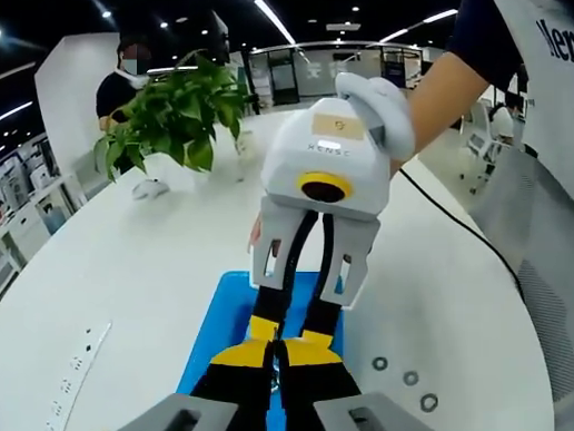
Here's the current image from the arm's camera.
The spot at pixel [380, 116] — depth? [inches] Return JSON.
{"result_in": 4.4}

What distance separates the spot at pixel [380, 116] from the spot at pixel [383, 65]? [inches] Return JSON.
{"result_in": 251.1}

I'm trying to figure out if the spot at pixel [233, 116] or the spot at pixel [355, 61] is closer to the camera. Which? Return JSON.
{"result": "spot at pixel [233, 116]"}

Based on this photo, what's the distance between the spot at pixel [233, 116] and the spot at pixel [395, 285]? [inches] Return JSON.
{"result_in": 17.7}

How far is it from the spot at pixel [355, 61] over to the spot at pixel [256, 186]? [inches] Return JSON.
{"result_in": 244.6}

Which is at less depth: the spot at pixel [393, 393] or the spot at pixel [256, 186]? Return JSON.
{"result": "spot at pixel [393, 393]"}

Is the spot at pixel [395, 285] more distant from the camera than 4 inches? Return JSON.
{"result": true}

